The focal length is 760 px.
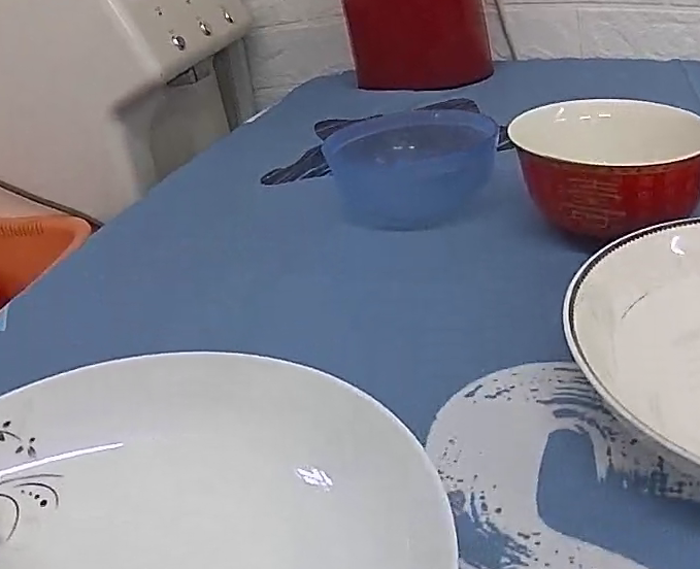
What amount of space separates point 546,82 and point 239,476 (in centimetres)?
59.7

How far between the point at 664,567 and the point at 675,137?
0.842 feet

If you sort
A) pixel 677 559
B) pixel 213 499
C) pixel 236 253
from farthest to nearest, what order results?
pixel 236 253
pixel 677 559
pixel 213 499

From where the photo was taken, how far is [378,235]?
16.58 inches

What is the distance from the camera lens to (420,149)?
0.465 metres

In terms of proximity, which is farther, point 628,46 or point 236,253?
point 628,46

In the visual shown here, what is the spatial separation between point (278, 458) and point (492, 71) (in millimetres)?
643

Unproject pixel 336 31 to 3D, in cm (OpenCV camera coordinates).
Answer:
(-0.8, -28.5, 83.4)

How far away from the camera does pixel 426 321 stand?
334mm

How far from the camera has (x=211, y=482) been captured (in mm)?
174

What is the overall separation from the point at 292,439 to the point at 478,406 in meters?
0.120

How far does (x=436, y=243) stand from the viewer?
0.401 m

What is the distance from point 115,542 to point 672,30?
74.9 cm

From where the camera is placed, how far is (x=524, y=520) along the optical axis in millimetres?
223

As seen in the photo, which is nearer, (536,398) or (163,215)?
(536,398)

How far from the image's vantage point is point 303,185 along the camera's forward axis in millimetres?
514

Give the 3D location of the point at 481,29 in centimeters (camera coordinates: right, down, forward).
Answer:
(13.2, -25.1, 71.9)

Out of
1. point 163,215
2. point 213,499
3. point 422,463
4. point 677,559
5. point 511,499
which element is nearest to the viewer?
point 422,463

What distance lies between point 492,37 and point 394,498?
723 millimetres

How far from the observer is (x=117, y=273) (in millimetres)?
441

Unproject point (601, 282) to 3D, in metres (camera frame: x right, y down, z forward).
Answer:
(0.098, -0.003, 0.289)

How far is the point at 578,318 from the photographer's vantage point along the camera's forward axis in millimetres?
264

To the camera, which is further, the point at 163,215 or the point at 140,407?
the point at 163,215
